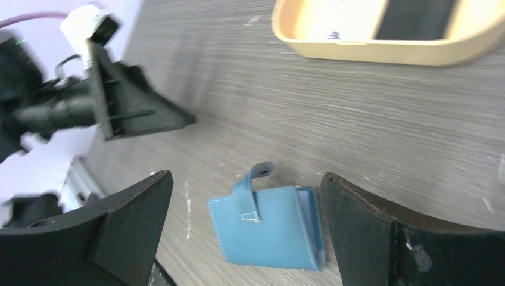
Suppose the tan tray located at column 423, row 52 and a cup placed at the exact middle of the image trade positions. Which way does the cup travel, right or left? Right.
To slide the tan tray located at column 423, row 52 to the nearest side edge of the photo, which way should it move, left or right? Right.
